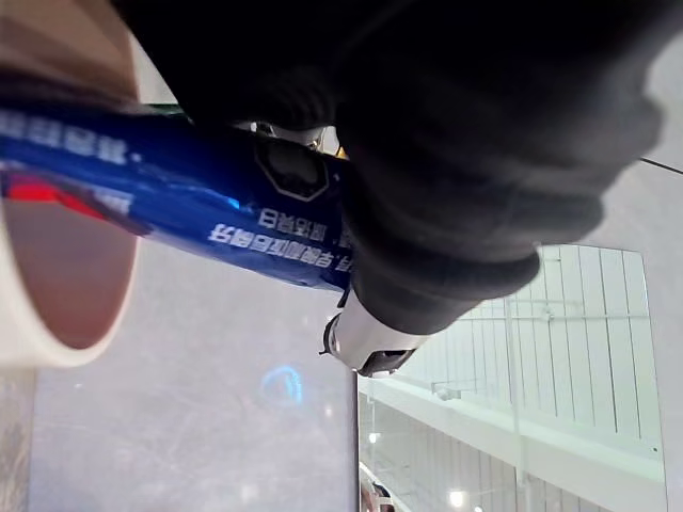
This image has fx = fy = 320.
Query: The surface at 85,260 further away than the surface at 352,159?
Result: yes
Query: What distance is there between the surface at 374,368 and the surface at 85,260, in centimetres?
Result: approx. 9.9 centimeters
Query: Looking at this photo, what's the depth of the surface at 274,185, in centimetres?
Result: approx. 8.3 centimeters
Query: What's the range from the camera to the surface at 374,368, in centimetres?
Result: approx. 11.0 centimeters
